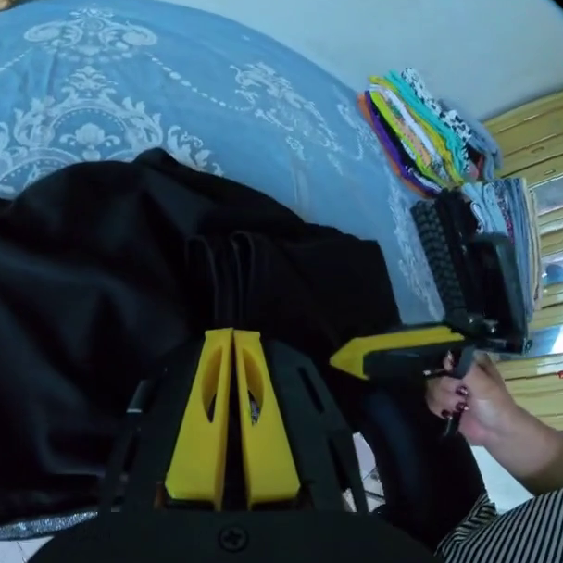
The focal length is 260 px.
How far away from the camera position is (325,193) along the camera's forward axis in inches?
23.92

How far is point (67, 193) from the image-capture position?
0.678 ft

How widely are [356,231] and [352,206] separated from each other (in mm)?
81

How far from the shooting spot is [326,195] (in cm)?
60.7

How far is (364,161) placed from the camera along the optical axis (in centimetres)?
87.8

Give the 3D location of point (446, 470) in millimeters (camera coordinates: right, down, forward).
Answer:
(401, 387, 426)

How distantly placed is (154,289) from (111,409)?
118mm

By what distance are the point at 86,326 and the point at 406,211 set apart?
109.4cm

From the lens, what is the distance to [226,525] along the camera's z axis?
39mm

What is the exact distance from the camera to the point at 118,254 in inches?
8.68

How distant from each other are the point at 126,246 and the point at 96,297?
6.2 cm

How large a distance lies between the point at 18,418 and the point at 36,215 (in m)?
0.191

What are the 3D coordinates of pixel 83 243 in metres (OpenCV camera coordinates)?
(-0.182, -0.046, 0.202)

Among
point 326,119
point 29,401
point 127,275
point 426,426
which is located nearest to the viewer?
point 29,401

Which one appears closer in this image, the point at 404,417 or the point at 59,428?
the point at 59,428

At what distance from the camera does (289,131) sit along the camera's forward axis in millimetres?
619

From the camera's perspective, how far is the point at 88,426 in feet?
0.495

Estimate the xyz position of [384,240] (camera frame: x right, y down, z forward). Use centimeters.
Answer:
(29.8, -12.6, 74.2)

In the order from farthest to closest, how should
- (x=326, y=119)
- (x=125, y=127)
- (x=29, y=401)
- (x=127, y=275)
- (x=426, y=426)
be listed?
(x=326, y=119) → (x=426, y=426) → (x=125, y=127) → (x=127, y=275) → (x=29, y=401)

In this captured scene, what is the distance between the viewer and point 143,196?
264mm

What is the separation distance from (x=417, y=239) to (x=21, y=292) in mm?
1125

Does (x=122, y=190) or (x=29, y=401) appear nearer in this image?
(x=29, y=401)

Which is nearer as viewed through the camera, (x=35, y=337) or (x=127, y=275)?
(x=35, y=337)
